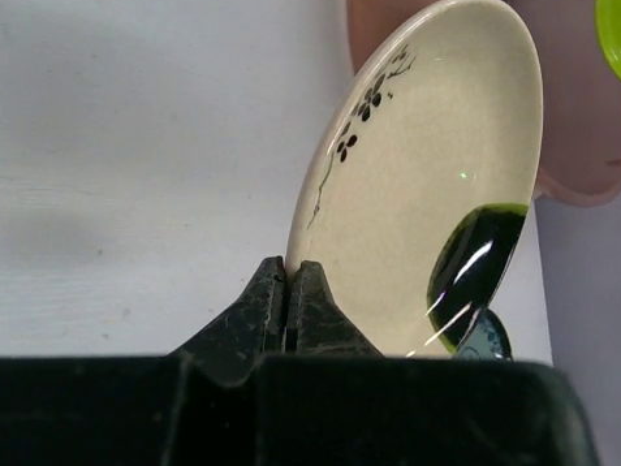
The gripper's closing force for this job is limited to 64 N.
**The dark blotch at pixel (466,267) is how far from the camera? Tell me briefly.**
About 23.2 cm from the camera.

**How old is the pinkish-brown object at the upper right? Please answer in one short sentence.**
The age of that object cannot be determined from the photo.

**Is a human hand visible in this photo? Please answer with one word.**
No

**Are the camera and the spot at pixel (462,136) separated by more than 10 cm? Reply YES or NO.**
YES

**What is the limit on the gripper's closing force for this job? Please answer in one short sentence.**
The gripper's closing force is limited to 64 N.

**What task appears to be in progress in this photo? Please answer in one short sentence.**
The gripper appears to be holding and moving a cream-coloured dish with a floral decoration.

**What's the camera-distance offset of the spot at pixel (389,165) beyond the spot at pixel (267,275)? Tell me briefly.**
Around 5.2 cm, I think.

